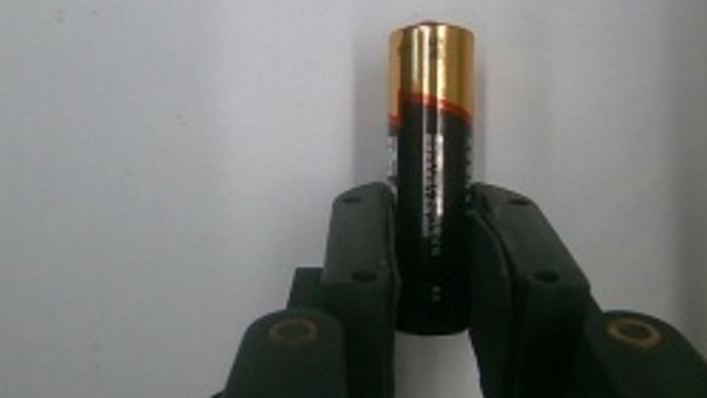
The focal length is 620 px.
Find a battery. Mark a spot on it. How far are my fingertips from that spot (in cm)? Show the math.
Where the fingertips would meet: pixel (428, 257), depth ≈ 11.2 cm
Battery: pixel (427, 44), depth ≈ 8.8 cm
Ahead = object depth - fingertip depth = 8.8 - 11.2 = -2.4 cm
Right of the fingertips ≈ -0.2 cm
Down from the fingertips ≈ -3.2 cm
Straight-line distance = sqrt(ahead^2 + right^2 + down^2) = sqrt((-2.4)^2 + (-0.2)^2 + (-3.2)^2) = 4.0 cm
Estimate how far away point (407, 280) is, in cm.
9.1
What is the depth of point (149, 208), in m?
0.115
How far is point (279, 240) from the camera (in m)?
0.115
